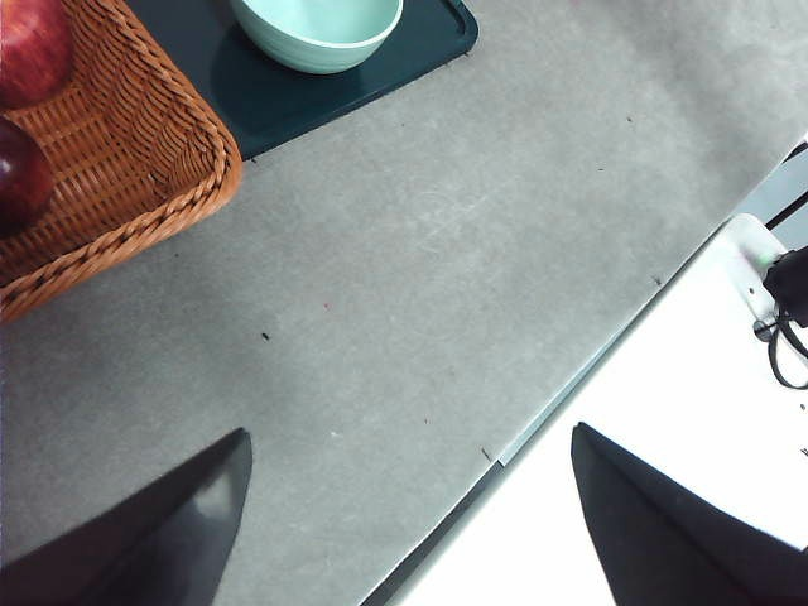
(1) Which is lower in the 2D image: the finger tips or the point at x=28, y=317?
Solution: The finger tips.
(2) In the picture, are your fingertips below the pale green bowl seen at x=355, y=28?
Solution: Yes.
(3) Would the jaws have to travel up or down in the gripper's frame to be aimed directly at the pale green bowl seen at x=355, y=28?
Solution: Up.
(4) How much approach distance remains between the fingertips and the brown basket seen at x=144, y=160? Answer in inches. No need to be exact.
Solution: Approximately 10 in.
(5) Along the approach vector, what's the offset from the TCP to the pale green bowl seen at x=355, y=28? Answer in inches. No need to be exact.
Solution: Approximately 15 in.
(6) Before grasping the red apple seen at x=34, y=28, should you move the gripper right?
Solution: No.
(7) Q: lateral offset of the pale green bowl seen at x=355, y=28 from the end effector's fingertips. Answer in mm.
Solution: 44 mm left.
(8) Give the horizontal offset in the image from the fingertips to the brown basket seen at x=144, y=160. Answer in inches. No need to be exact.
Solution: 6 in left.
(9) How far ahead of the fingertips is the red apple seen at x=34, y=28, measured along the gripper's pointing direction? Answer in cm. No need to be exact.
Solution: Approximately 21 cm.
